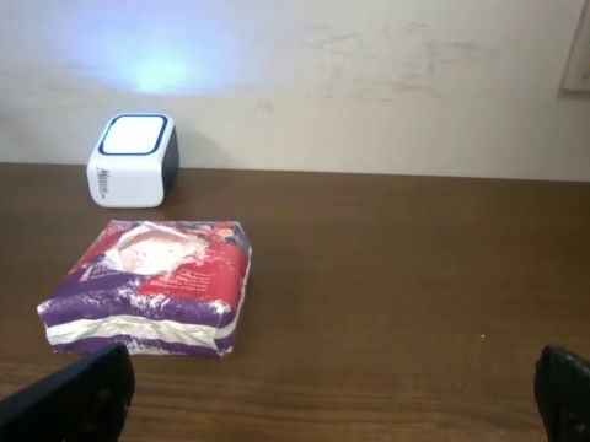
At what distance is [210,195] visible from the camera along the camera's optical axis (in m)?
0.558

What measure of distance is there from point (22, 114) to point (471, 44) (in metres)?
0.662

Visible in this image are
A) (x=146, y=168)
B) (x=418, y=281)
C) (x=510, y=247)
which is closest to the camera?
(x=418, y=281)

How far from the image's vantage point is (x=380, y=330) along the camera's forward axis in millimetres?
331

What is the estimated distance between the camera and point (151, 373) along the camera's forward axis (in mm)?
300

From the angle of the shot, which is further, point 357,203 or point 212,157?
point 212,157

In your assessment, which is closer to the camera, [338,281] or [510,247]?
[338,281]

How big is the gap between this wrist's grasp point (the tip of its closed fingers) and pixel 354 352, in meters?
0.232

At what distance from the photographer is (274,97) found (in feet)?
1.915

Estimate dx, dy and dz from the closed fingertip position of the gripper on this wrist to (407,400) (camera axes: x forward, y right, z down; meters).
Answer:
(0.179, 0.071, 0.092)

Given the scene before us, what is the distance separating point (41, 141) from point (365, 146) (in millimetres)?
504

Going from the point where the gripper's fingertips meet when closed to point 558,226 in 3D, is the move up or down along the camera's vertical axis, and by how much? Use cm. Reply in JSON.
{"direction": "up", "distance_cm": 2.7}

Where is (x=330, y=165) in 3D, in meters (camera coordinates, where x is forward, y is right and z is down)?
(0.627, 0.057, -0.088)

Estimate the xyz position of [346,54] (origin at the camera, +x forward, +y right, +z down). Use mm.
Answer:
(546, 72, -231)

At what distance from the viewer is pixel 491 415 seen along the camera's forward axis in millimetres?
260

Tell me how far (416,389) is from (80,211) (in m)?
0.449

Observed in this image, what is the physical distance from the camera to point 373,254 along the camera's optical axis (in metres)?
0.430

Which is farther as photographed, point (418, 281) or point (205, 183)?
point (205, 183)

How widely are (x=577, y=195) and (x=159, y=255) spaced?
578 millimetres

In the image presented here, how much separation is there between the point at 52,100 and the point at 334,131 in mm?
420

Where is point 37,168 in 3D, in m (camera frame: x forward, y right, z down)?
(0.644, -0.393, -0.080)

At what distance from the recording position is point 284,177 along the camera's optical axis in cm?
61.2

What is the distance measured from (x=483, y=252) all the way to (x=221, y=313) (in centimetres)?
30.1

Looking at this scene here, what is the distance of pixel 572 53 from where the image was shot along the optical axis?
51.4 centimetres

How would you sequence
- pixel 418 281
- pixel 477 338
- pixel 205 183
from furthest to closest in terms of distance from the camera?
pixel 205 183, pixel 418 281, pixel 477 338

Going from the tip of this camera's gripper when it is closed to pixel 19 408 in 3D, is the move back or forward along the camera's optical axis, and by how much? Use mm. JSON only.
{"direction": "back", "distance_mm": 26}

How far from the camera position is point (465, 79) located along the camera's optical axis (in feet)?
1.789
